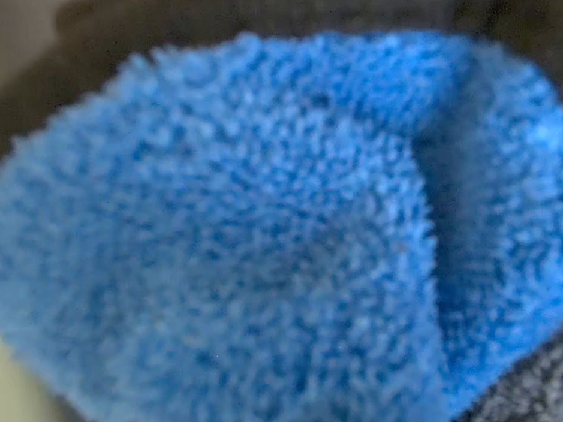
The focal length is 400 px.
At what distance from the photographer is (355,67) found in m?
0.055

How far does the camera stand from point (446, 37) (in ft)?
0.173

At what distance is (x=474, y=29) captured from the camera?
0.052m

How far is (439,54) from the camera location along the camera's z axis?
0.053 meters

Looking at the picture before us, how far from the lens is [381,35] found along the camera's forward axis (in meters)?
0.054
